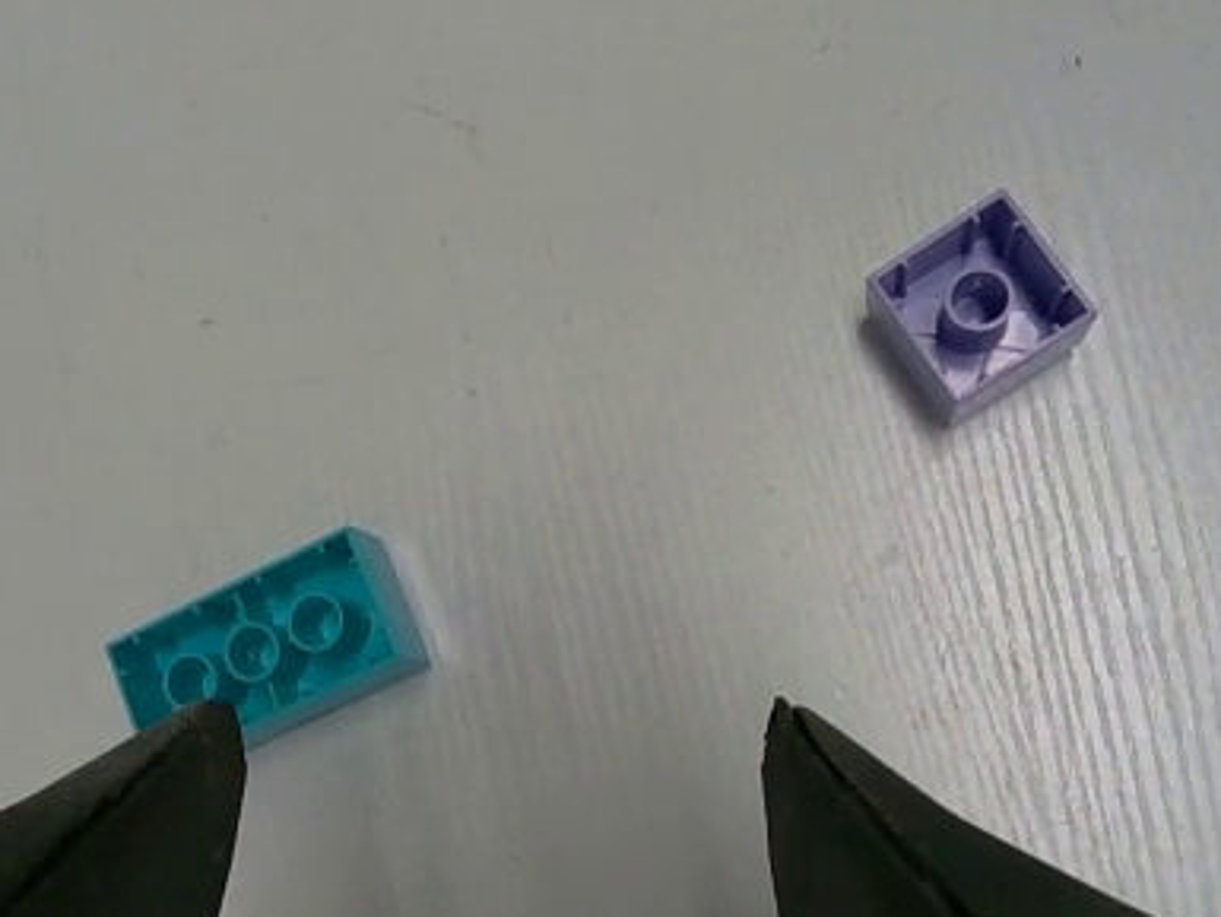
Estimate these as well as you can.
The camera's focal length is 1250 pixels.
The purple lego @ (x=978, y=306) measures 3.5 cm across.
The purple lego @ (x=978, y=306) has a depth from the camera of 25.4 cm.
